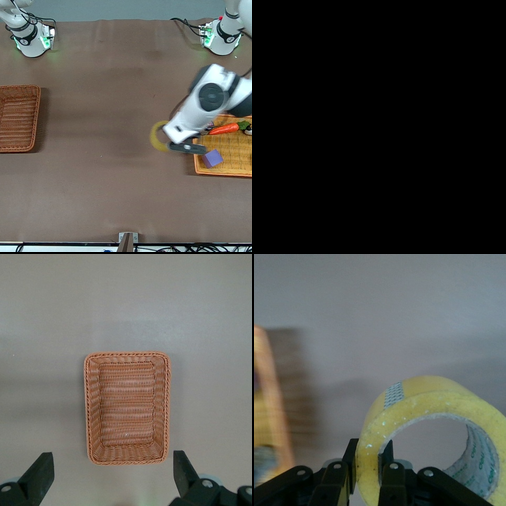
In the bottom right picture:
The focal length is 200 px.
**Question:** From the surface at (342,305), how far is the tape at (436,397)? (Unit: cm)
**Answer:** 25.4

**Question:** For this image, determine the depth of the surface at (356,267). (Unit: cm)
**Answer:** 31.1

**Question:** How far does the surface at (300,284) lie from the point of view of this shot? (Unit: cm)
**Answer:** 31.3

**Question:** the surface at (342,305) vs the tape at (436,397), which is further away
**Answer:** surface at (342,305)

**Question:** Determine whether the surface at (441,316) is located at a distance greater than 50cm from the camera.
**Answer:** No

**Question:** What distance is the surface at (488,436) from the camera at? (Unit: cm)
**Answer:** 12.1

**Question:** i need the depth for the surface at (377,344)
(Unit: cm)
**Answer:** 32.9

